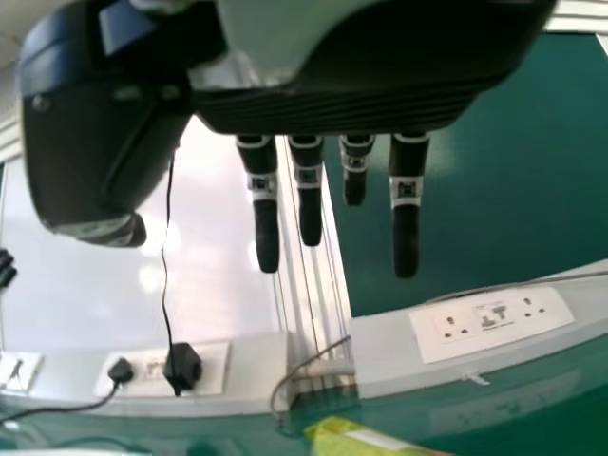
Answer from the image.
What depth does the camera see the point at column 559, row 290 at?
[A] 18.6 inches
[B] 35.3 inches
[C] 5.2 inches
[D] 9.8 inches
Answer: A
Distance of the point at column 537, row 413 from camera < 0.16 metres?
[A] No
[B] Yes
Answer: A
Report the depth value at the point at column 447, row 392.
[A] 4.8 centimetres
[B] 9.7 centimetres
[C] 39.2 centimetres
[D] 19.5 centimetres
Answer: C
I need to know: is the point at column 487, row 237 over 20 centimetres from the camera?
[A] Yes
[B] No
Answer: A
